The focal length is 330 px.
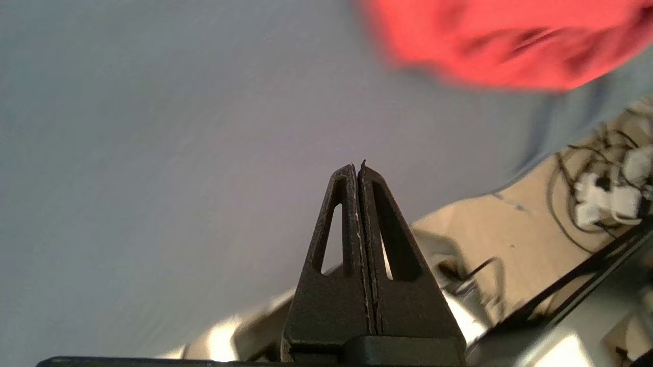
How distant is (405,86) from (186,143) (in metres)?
0.148

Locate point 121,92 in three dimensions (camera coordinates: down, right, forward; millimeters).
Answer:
(-54, -110, 182)

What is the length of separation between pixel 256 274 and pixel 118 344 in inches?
3.35

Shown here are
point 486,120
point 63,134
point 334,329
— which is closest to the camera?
point 334,329

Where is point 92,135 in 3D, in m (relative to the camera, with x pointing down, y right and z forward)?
(-0.029, -0.123, 0.178)

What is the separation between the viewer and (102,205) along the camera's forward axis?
0.180 m

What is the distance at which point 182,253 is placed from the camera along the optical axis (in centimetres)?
19.6

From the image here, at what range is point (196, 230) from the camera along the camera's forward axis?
7.79 inches

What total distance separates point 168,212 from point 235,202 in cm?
3.8

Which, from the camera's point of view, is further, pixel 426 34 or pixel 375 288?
pixel 426 34

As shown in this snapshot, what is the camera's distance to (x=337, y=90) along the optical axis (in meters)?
0.218

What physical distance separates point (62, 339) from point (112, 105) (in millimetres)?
129

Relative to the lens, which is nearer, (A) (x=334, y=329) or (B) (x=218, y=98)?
(A) (x=334, y=329)

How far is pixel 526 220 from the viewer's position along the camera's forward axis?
1.010m

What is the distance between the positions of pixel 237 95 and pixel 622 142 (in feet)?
4.438

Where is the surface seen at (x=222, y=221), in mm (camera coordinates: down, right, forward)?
(19, -61, 203)

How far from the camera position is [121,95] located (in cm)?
18.2

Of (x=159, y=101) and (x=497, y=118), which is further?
(x=497, y=118)

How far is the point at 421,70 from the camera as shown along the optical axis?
0.767 feet

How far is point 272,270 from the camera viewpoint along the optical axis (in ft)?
0.724

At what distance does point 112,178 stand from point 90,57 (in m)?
0.066

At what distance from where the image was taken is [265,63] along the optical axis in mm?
207

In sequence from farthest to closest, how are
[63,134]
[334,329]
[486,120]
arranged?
[486,120], [63,134], [334,329]
